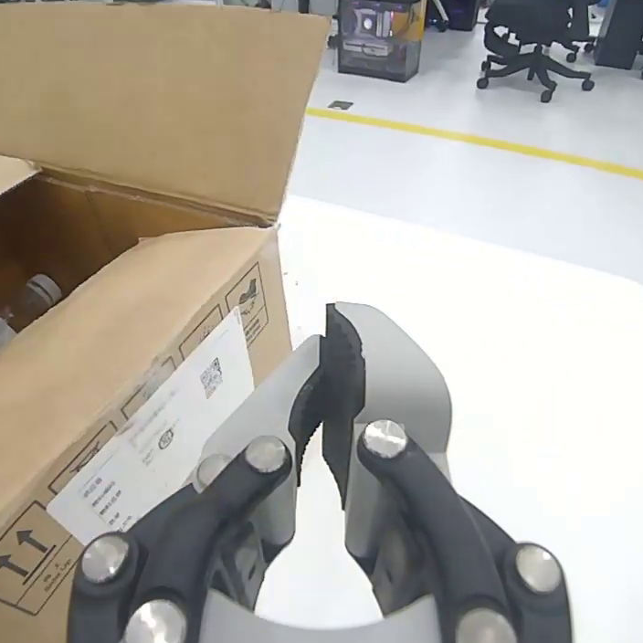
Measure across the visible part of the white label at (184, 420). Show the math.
Physical span ≈ 12.3 cm
Endpoints: (75, 537), (248, 353)
Apparent span = √((248 − 75)² + (537 − 353)²) = 253 px
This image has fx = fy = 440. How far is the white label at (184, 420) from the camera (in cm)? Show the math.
Depth = focal length × physical span / apparent span = 440 × 12.3 / 253 = 21.4 cm
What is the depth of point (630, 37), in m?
2.604
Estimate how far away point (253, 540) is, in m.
0.082
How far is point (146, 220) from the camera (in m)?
0.293
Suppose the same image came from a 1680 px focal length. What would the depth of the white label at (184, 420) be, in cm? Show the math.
Depth = focal length × physical span / apparent span = 1680 × 12.3 / 253 = 81.7 cm
